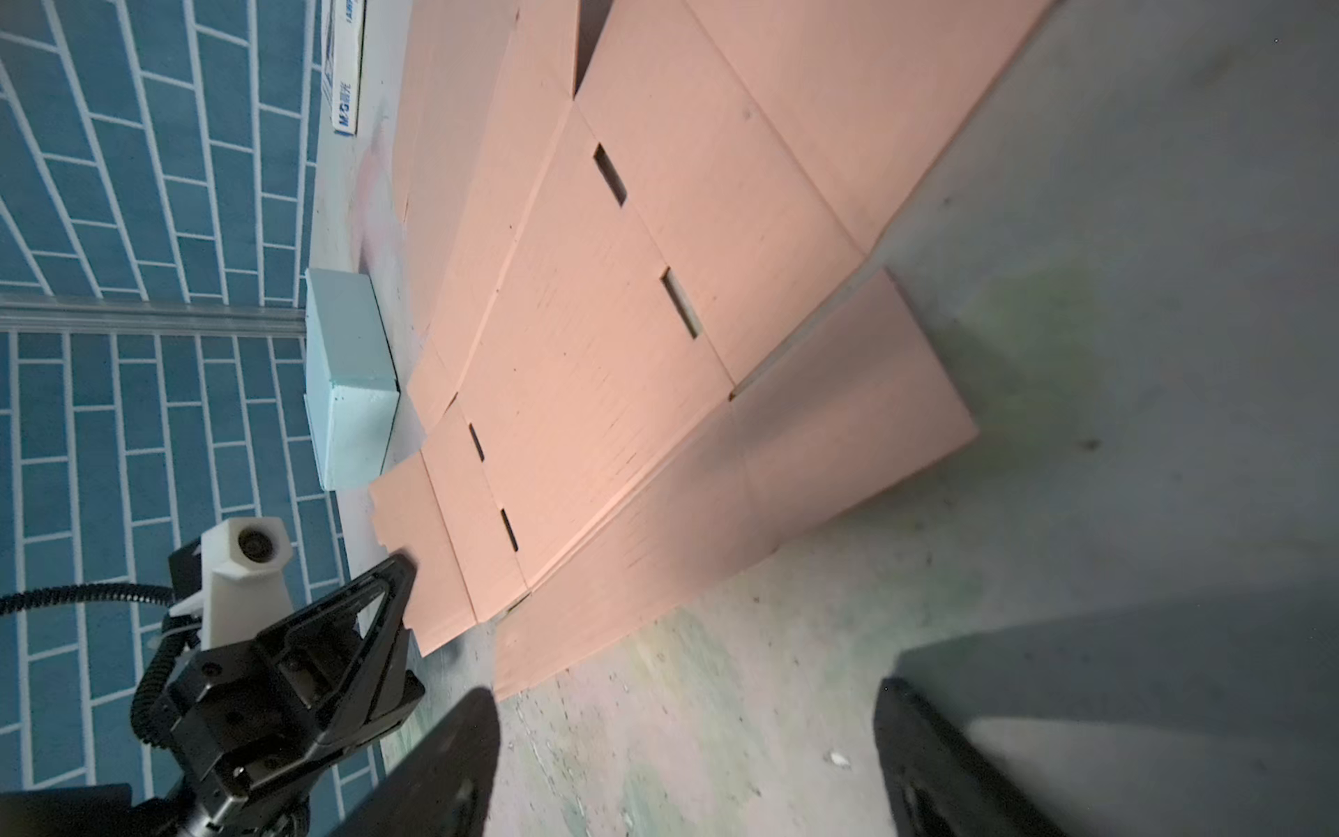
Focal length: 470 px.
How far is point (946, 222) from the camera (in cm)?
8.0
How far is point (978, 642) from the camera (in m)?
0.084
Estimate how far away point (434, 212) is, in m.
0.265
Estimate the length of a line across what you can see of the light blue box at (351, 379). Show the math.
True span ≈ 17.6 cm
Edges: (351, 487), (352, 273)
Apparent span = √((352 − 351)² + (487 − 273)²) = 214 px
